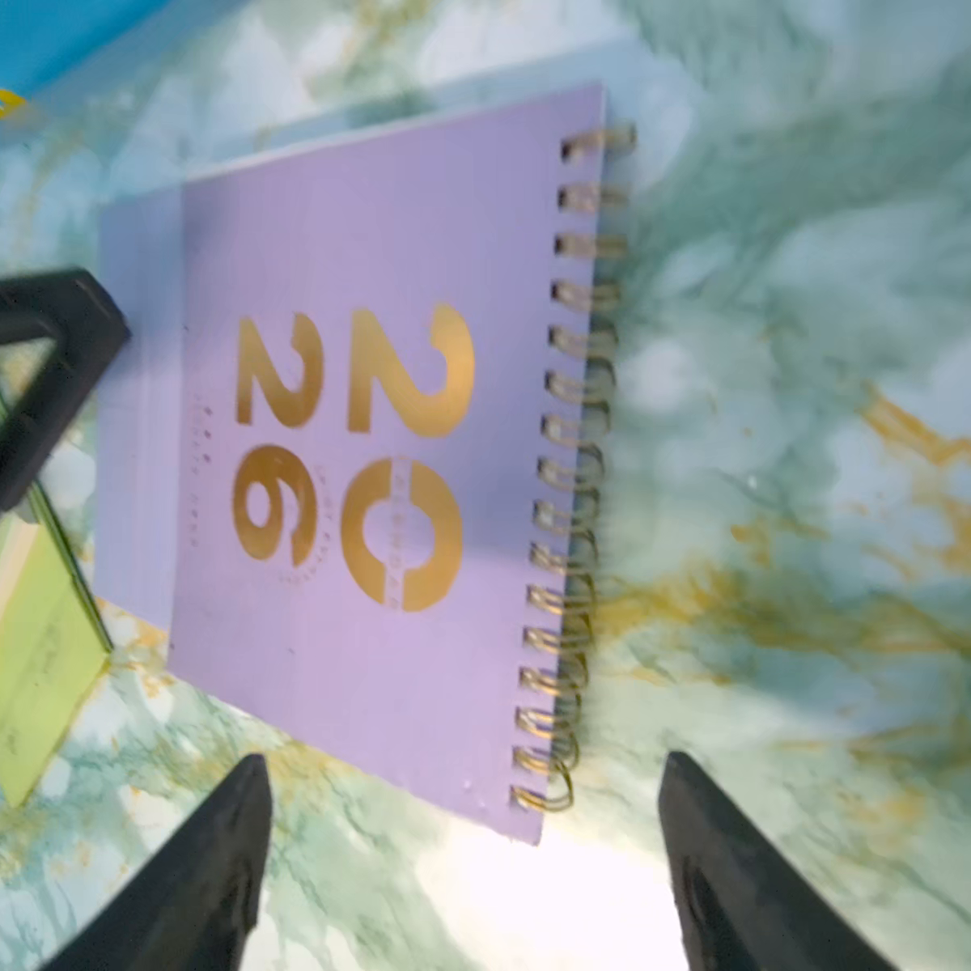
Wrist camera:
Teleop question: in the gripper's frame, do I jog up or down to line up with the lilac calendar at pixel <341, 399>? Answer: up
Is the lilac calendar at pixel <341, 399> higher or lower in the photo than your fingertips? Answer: higher
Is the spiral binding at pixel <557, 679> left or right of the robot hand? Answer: right
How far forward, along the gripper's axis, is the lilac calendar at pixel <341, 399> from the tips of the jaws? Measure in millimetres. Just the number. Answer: 79
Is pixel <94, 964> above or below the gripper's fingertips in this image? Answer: below
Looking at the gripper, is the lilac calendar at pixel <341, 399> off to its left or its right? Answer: left
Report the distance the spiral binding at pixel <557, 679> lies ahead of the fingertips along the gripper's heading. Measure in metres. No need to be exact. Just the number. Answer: 0.03
